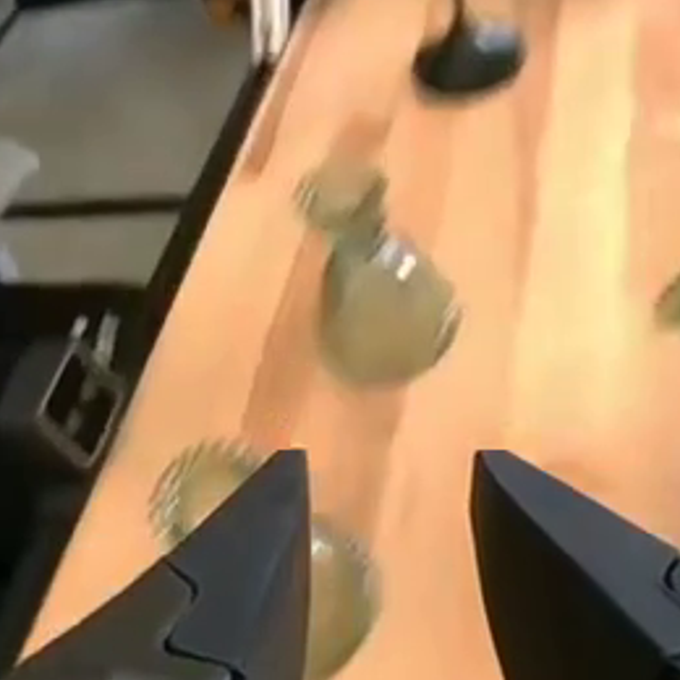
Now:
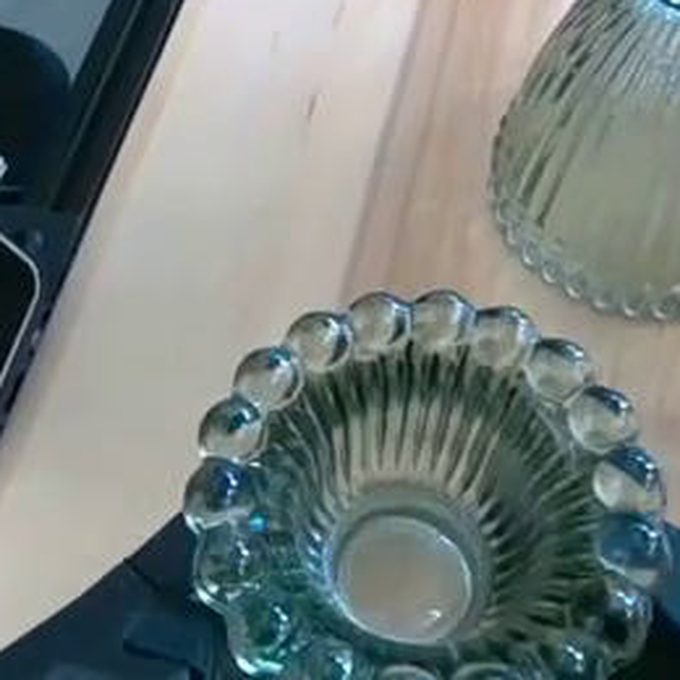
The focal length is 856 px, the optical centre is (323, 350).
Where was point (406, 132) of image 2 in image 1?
[279, 323]
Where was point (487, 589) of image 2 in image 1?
moved
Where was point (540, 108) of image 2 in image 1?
[320, 304]
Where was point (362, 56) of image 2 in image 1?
[261, 294]
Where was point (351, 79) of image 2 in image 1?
[256, 305]
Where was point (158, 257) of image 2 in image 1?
[170, 388]
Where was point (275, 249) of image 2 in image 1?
[222, 378]
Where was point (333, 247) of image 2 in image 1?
[246, 374]
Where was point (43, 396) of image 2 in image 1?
[120, 450]
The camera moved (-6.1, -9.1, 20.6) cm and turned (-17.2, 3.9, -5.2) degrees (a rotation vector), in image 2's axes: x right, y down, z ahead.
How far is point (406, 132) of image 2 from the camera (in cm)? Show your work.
In image 1: (279, 323)
Lens distortion: small
Without the rotation = (279, 323) rotated by (17.2, -3.9, 5.2) degrees = (231, 47)
Parallax in x = 231 - 406 = -175 px
Pixels from centre = 231 - 323 = -92 px
Depth = (focal length × move right - pixels from centre × move ahead) / parallax = (856 × (-6.1) - (-92) × 20.6) / (-175) = (-5221.6 - (-1895.2)) / (-175) = -3326.4 / (-175) = 19.0 cm
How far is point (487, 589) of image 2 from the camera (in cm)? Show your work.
In image 1: it moved, so can't triangulate
Estimated depth ≈ 8.0 cm
